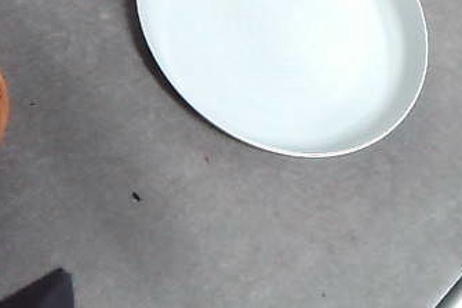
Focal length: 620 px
the plate at <279, 18> L-R distance from jaws: left 1 centimeter
forward reach from the fingertips to the plate at <279, 18>: 29 centimeters
